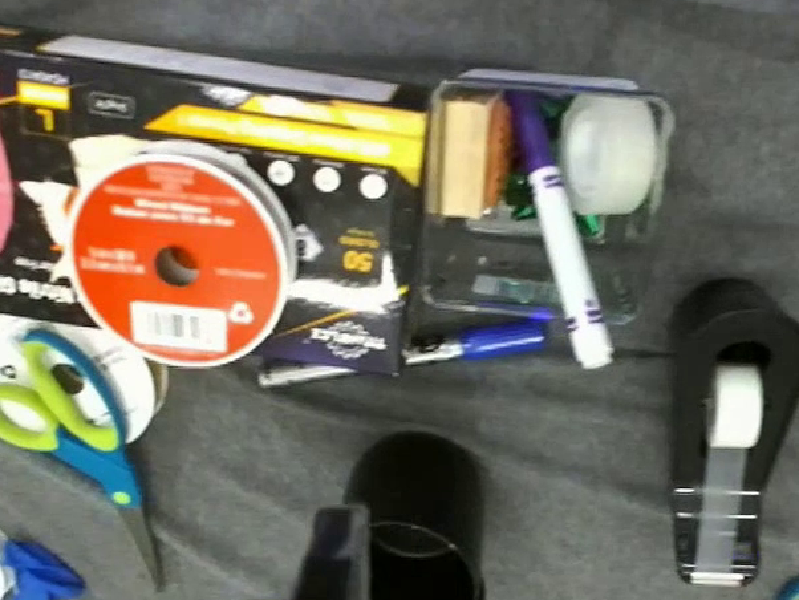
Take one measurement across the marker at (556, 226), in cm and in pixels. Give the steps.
Real size ≈ 13.3 cm
Edge pixels: (517, 91), (597, 366)
Size in the image = sqrt((597 - 517)^2 + (366 - 91)^2) = 286 px
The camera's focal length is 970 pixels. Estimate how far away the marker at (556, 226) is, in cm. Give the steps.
Distance = focal length * real size / size in the image = 970 * 13.3 / 286 = 45.1 cm
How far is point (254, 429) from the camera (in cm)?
58.1
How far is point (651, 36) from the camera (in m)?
0.449
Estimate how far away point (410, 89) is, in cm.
45.6
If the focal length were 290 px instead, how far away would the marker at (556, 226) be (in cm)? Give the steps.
Distance = focal length * real size / size in the image = 290 * 13.3 / 286 = 13.5 cm
